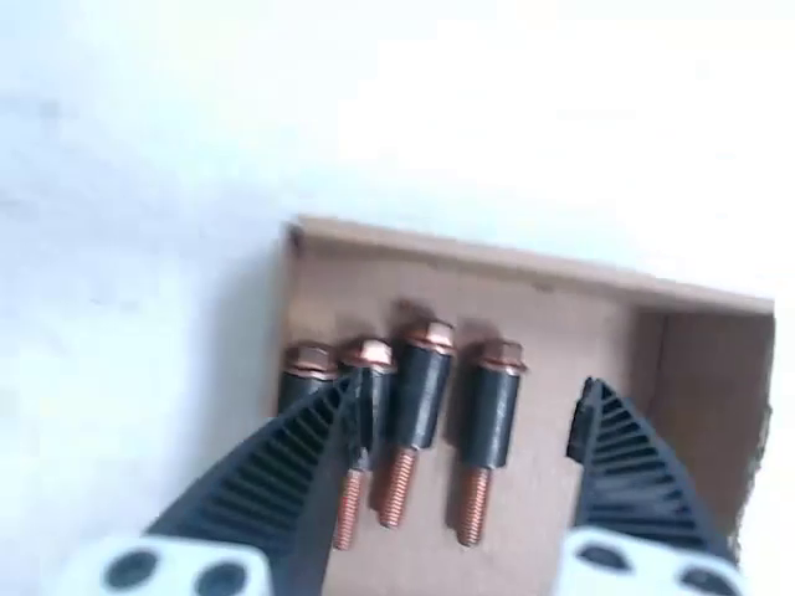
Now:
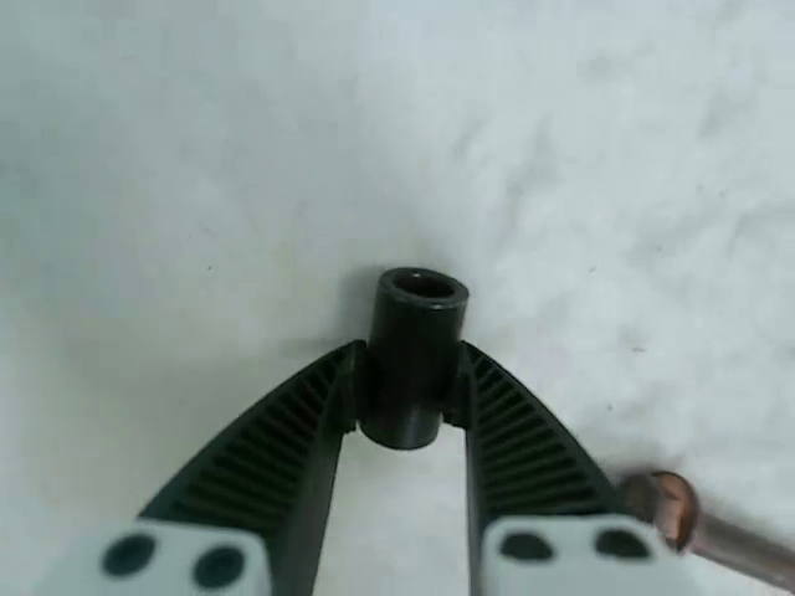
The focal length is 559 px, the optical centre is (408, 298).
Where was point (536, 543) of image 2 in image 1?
on the gripper
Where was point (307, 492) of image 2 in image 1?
on the gripper
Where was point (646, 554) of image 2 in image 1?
on the gripper
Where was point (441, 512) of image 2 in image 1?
out of view
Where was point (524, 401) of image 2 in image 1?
on the gripper
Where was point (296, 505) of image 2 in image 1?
on the gripper
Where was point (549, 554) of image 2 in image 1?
on the gripper
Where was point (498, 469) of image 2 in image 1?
on the gripper
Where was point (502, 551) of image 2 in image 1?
on the gripper
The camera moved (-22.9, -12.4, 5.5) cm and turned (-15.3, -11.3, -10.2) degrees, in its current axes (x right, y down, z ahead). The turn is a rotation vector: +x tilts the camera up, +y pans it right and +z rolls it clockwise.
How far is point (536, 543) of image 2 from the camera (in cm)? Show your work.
Match in image 1: it moves with the camera, so can't triangulate
Depth ≈ 7.6 cm
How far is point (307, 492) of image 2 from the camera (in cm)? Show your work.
Match in image 1: it moves with the camera, so can't triangulate
Depth ≈ 9.6 cm
